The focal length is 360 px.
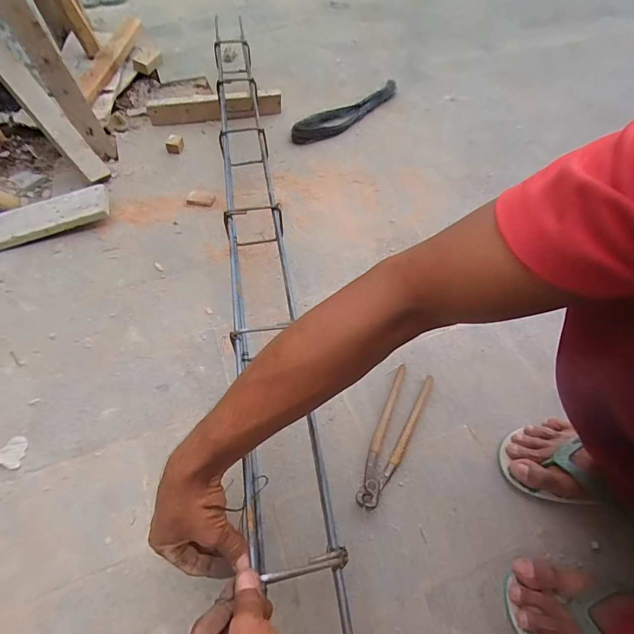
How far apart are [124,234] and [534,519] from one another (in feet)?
2.865

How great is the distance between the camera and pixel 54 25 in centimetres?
119.2

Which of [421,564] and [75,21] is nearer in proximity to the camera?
[421,564]

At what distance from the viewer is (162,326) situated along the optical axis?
0.644 meters

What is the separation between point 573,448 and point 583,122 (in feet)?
3.537

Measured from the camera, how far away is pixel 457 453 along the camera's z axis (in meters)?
0.518

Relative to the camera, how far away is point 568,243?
0.189 meters

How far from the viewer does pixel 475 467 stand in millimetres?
507

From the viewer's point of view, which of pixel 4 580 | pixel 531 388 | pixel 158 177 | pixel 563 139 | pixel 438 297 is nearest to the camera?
pixel 438 297

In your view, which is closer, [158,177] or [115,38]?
[158,177]

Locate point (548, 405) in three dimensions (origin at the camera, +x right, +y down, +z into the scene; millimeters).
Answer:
(357, 136, 559)

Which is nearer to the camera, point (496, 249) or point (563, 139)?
point (496, 249)

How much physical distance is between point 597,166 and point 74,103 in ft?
3.575

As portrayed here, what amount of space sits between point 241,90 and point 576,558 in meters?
1.202

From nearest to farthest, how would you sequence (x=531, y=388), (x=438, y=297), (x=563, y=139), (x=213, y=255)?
(x=438, y=297)
(x=531, y=388)
(x=213, y=255)
(x=563, y=139)

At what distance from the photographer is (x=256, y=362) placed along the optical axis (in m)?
0.311

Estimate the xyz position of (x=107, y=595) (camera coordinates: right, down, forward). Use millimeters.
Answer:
(-242, 322, 420)

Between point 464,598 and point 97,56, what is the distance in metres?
1.636

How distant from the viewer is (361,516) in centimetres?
46.9

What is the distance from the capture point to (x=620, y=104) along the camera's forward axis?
121.5 centimetres

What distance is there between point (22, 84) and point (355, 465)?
103.7cm

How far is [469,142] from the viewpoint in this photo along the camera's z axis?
3.383 feet

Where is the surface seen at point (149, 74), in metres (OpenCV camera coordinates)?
(-0.581, -0.842, 1.260)
